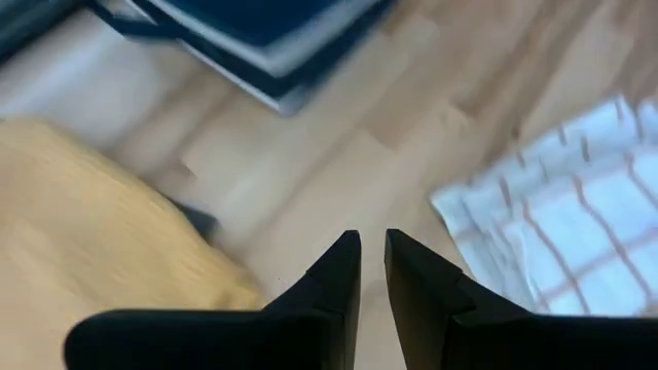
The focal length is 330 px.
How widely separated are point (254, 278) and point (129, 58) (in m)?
0.272

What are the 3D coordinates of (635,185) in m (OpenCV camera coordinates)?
(0.282, -0.003, 0.306)

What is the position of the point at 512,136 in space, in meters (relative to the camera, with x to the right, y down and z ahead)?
(0.190, -0.055, 0.347)

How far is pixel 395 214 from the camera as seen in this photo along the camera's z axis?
31.2cm

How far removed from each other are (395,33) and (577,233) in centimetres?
27.6

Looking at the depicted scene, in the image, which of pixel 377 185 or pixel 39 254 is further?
pixel 377 185

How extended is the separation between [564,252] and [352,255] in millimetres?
285

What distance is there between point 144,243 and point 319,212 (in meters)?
0.144

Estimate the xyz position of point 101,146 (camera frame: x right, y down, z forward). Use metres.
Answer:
(-0.222, -0.041, 0.318)

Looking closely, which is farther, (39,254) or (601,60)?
(601,60)

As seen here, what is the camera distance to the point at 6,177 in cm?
25.6

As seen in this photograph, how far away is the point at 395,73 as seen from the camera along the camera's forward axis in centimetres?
36.3

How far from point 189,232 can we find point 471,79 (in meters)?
0.325

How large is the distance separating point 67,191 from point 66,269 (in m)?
0.065

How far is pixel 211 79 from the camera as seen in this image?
0.349 m

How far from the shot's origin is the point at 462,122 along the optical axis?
1.144 feet

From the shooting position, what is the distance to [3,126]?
0.270 meters

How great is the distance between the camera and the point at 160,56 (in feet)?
1.166

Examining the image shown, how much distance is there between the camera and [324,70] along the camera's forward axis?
0.356 metres

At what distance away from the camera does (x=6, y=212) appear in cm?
24.9

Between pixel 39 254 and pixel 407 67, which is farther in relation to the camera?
pixel 407 67
